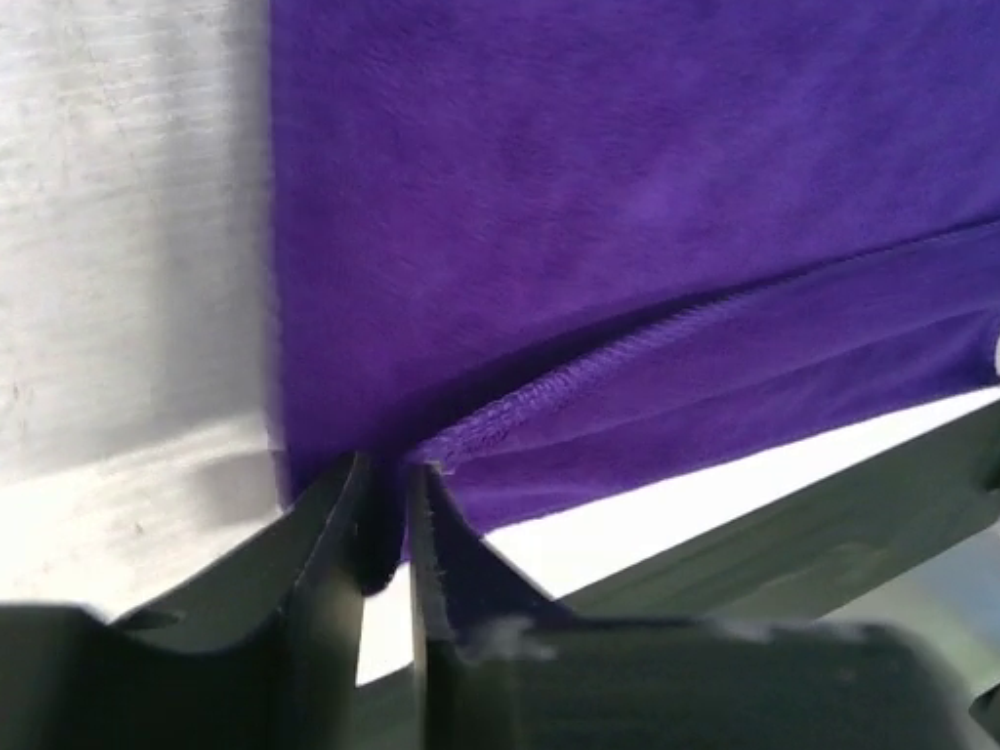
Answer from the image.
What is the distance that the fingertips are from the purple towel near [657, 194]? No need to be exact.
0.09 m.
